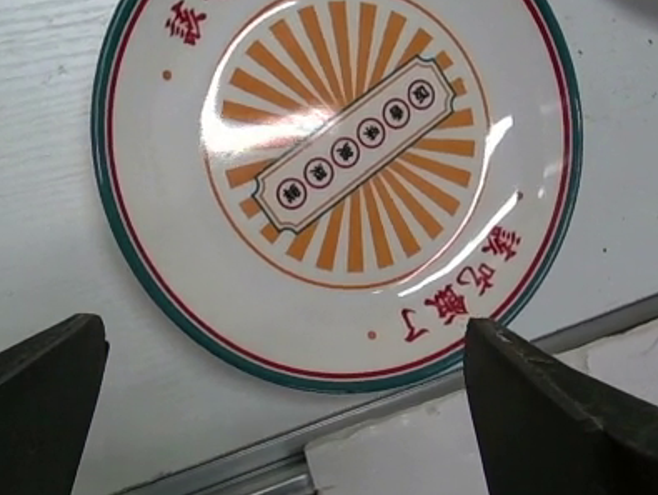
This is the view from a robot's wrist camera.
- Depth to the surface at (82, 14), please. Answer in inches. Return JSON.
- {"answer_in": 9.5}
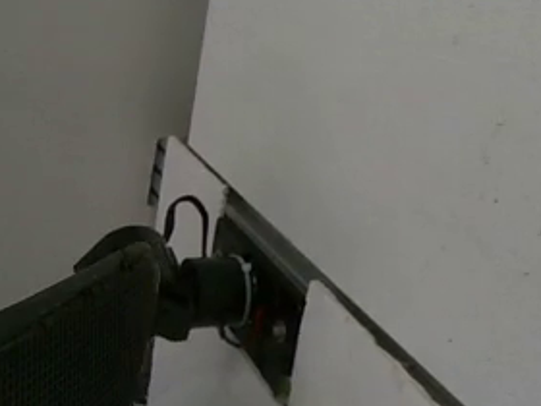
- Depth to the surface at (414, 87), please. Answer in inches. Return JSON.
- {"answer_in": 19.3}
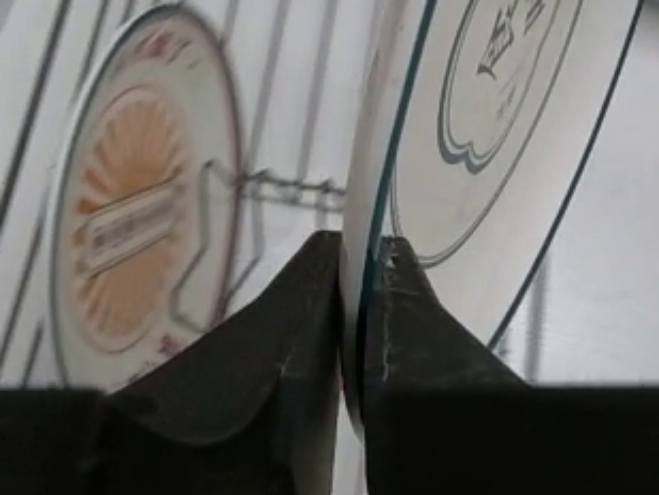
- Depth to the surface at (256, 203), please. Answer in inches. Return JSON.
- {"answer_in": 20.2}
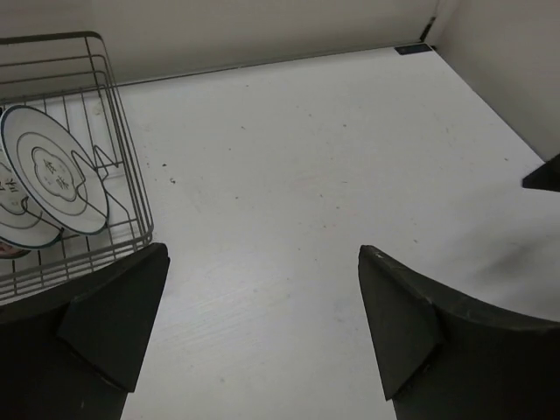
- Depth to the surface at (194, 108), please. Answer in inches. Return JSON.
- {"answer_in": 25.6}
